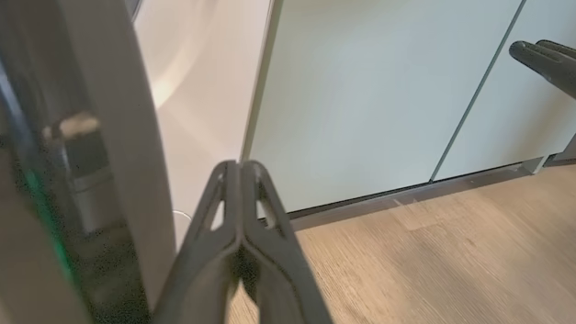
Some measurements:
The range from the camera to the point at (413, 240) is 891 millimeters.
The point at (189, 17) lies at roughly 412 millimeters from the camera.
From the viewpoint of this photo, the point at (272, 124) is 532 millimeters away.
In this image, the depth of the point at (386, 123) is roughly 626 millimeters.
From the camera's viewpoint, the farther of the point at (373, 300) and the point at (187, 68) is the point at (373, 300).
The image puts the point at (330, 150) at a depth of 612 millimeters.
